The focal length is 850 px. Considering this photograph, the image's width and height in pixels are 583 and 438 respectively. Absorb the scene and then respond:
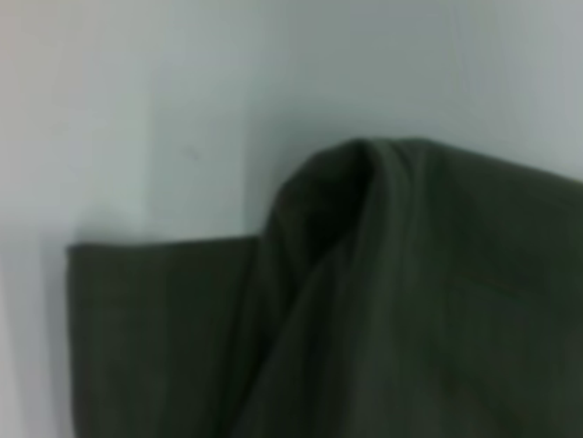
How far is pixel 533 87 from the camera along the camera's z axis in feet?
1.013

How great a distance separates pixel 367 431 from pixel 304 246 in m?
0.049

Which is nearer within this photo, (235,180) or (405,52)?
(235,180)

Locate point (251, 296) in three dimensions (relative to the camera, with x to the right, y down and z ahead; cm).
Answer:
(-1.0, 2.0, 22.2)

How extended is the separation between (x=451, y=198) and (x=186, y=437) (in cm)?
10.3

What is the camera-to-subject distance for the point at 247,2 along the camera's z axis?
25.2 cm

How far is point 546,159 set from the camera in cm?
30.5

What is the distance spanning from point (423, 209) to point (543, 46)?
0.114 meters

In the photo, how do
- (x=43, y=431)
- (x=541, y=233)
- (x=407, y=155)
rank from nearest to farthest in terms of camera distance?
(x=43, y=431), (x=407, y=155), (x=541, y=233)

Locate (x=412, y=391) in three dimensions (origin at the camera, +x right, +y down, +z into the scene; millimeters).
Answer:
(33, 48, 237)

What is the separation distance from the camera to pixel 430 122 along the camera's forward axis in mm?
281

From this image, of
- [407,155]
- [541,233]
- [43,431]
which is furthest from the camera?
[541,233]

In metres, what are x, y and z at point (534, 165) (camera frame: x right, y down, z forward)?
(0.084, -0.018, 0.302)

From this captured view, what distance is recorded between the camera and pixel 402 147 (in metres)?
0.228

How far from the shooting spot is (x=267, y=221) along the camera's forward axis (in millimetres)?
228

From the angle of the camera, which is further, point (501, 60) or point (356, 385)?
point (501, 60)

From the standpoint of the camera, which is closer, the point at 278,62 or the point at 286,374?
the point at 286,374

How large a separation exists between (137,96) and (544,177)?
0.130 m

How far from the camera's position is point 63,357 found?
20.2 cm

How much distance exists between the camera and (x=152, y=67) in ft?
0.758

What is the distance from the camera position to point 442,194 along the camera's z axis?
0.810ft

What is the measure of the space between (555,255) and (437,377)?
0.061 meters

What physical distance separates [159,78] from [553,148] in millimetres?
150
